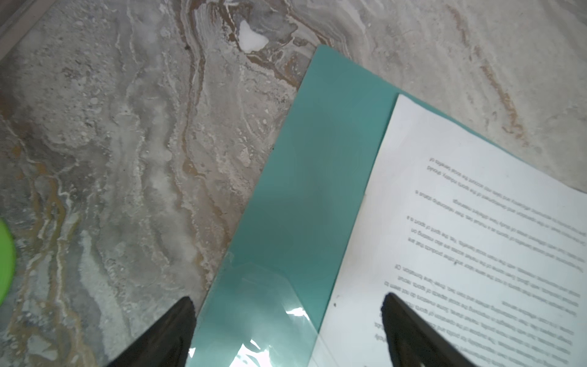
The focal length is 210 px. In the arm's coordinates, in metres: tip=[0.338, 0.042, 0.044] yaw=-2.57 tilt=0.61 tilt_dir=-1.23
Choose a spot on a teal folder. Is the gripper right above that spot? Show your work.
Teal folder: at (288, 245)
Going straight down, the gripper lands at: (276, 284)
Offset right in the picture ≈ 0.007 m
Offset up in the picture ≈ 0.022 m
Picture right, in the arm's axes = (cos(yaw), sin(yaw)) = (cos(-2.57), sin(-2.57)) = (-0.841, -0.541)
Picture up, in the arm's axes = (-sin(yaw), cos(yaw)) = (0.541, -0.841)
Move = offset right × picture right + offset up × picture up = 0.007 × (-0.841, -0.541) + 0.022 × (0.541, -0.841) = (0.006, -0.022) m
Goal = tip + move = (0.338, 0.042) + (0.006, -0.022) = (0.344, 0.020) m
Distance to move = √(0.006² + (-0.022)²) = 0.023 m
Lined up (within 0.02 m)? 0.023 ≥ 0.02, so no
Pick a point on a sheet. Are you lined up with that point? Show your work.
Sheet: at (467, 237)
Going straight down, the gripper lands at: (276, 284)
Offset right in the picture ≈ 0.140 m
Offset up in the picture ≈ 0.024 m
Picture right, in the arm's axes = (cos(yaw), sin(yaw)) = (cos(-2.57), sin(-2.57)) = (-0.841, -0.541)
Picture up, in the arm's axes = (-sin(yaw), cos(yaw)) = (0.541, -0.841)
Move = offset right × picture right + offset up × picture up = 0.140 × (-0.841, -0.541) + 0.024 × (0.541, -0.841) = (-0.105, -0.096) m
Goal = tip + move = (0.338, 0.042) + (-0.105, -0.096) = (0.233, -0.054) m
Distance to move = √((-0.105)² + (-0.096)²) = 0.142 m
Lined up (within 0.02 m)? 0.142 ≥ 0.02, so no
